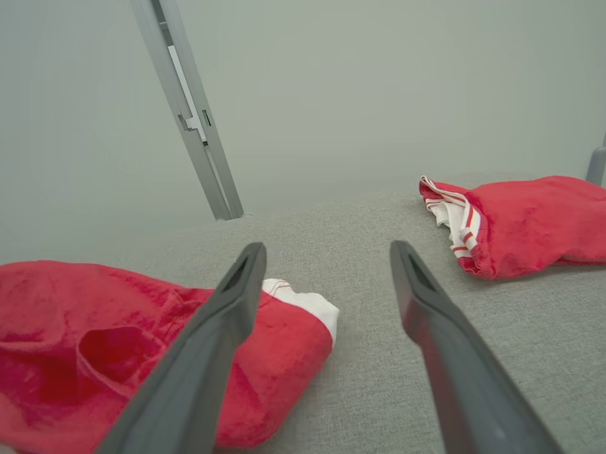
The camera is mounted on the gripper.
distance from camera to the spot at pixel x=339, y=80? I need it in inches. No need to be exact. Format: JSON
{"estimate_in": 26}
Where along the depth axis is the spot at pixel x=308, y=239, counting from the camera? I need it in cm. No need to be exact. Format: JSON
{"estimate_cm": 38}
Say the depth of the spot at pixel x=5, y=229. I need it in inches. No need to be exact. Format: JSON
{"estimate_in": 32}
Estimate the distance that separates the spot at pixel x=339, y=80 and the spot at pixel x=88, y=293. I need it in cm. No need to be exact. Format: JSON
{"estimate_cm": 62}
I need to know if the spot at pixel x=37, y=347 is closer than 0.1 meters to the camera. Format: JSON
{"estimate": false}
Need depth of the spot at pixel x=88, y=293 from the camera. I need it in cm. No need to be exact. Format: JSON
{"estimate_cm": 22}
